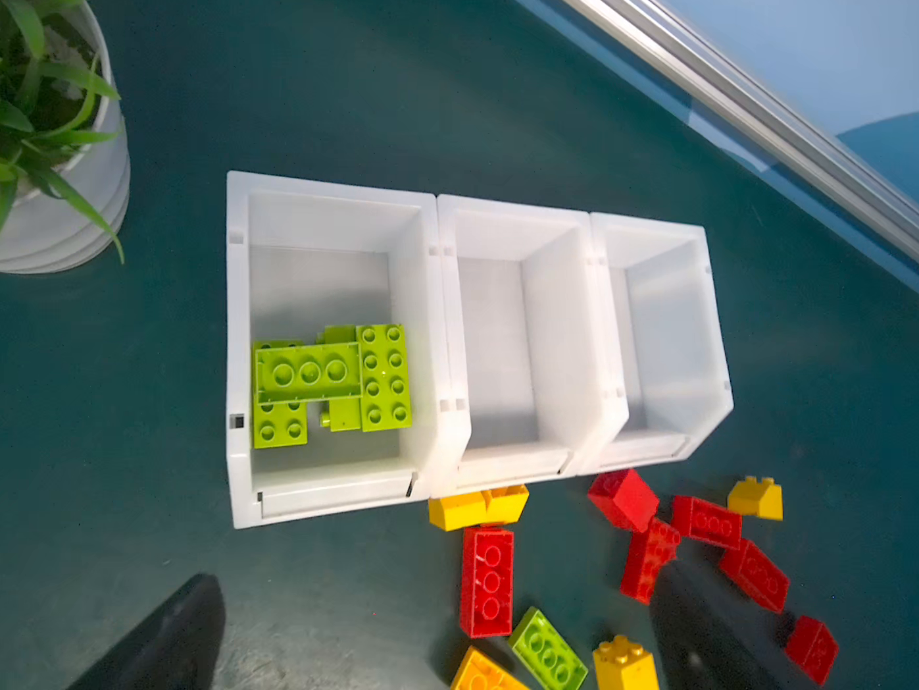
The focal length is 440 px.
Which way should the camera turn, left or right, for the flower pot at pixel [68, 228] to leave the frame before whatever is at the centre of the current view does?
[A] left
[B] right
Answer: B
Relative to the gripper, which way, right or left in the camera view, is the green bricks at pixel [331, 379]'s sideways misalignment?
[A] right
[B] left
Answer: B
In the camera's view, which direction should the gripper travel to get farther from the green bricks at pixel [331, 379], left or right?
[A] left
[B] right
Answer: B
